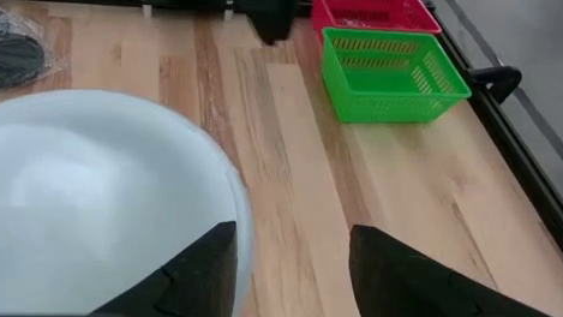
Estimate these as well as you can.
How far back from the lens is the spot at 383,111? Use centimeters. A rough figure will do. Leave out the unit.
45
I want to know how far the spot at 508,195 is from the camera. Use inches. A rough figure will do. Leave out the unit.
18
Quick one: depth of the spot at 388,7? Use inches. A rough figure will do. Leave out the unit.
23
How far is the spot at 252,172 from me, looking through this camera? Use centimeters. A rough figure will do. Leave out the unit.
39
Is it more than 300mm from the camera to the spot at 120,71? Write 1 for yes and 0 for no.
1
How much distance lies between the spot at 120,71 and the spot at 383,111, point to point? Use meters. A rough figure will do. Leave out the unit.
0.30
